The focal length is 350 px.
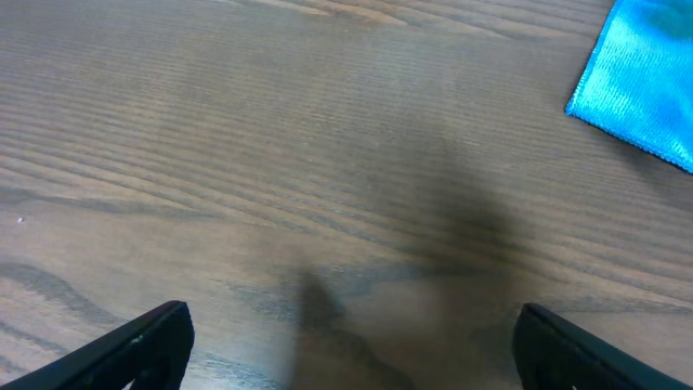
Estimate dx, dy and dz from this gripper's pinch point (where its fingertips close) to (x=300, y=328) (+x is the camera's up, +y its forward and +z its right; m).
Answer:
(-0.030, 0.074, -0.022)

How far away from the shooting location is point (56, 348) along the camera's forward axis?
0.548 ft

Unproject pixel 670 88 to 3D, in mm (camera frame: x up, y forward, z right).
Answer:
(70, 226, 209)

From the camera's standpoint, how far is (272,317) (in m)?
0.172

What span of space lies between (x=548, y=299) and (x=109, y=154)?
26.4 cm

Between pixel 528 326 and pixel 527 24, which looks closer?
pixel 528 326

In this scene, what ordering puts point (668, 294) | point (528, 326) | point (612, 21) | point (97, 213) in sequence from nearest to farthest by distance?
point (528, 326)
point (668, 294)
point (97, 213)
point (612, 21)

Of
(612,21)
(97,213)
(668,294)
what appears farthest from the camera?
(612,21)

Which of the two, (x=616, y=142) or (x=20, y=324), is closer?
(x=20, y=324)

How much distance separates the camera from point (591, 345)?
0.227 ft

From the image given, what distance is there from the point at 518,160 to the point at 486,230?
2.03 inches

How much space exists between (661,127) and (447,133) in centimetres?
12.9

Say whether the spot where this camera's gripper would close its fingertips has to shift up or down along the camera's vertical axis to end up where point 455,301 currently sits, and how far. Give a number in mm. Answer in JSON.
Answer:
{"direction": "down", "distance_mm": 18}

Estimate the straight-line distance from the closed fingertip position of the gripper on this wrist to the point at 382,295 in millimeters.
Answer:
83

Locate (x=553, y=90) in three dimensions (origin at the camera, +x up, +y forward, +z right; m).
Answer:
(0.071, 0.233, 0.137)

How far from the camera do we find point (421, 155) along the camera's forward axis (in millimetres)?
212

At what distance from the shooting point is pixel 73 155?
0.218 m

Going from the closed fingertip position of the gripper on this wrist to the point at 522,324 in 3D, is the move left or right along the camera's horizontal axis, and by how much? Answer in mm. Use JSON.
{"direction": "right", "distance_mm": 46}

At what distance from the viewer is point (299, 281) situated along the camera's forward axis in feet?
0.589

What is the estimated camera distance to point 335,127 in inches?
8.79

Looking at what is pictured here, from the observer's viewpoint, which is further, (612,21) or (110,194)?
(612,21)

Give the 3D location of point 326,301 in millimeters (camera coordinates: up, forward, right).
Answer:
(-52, 174, -11)

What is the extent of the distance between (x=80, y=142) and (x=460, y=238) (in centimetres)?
24.1

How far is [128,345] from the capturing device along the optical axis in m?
0.070

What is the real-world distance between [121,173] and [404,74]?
19.2cm

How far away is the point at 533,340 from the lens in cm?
8.5
